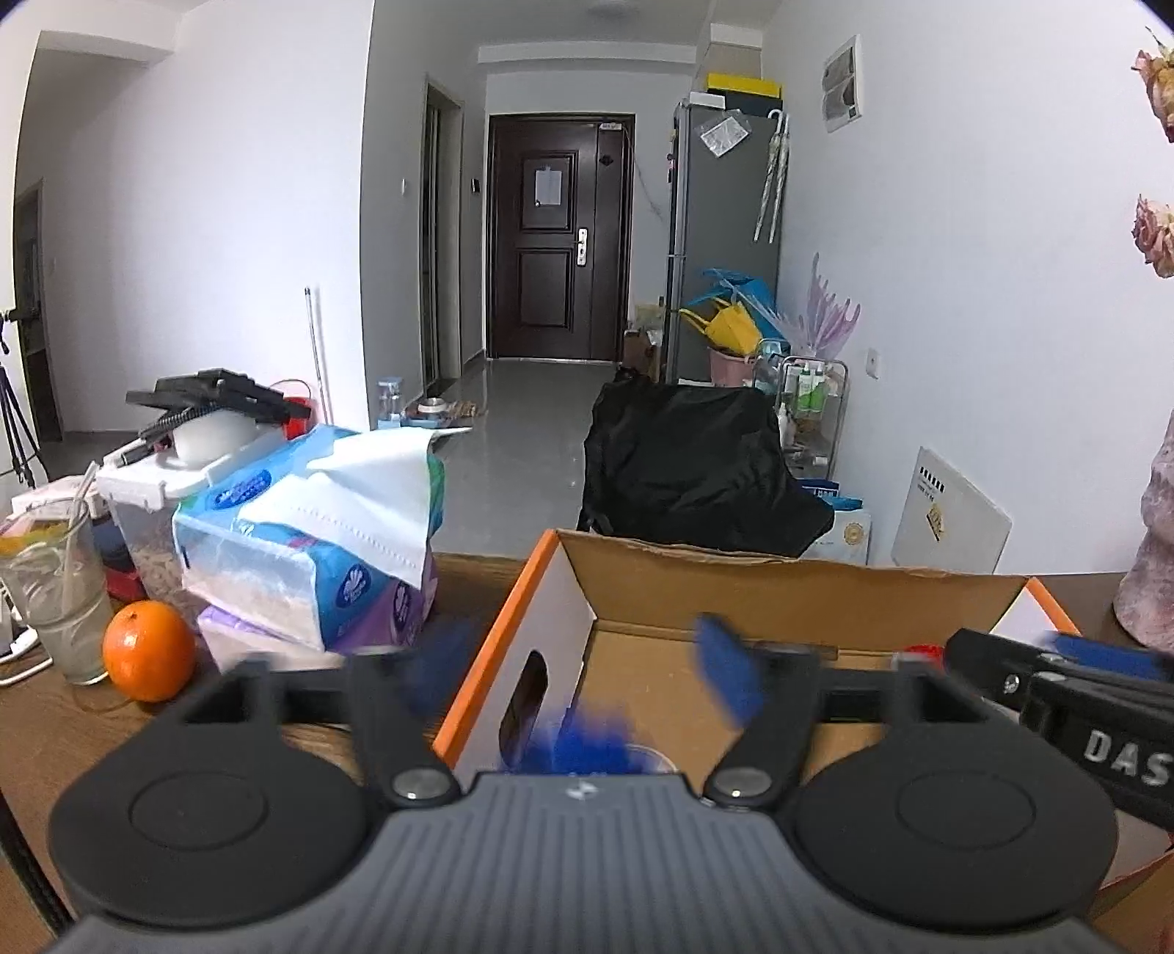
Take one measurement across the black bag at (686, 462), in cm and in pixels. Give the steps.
Actual size ≈ 52.0 cm
Opposite edges: (583, 446), (799, 481)
Size in the image = √((799 − 583)² + (481 − 446)²) = 219 px
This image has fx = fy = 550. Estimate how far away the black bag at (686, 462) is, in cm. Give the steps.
Depth = focal length × actual size / size in the image = 550 × 52.0 / 219 = 130.6 cm
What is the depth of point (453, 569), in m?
0.40
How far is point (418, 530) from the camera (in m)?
0.28
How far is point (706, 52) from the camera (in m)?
2.64
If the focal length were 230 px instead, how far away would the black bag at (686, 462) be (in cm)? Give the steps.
Depth = focal length × actual size / size in the image = 230 × 52.0 / 219 = 54.6 cm
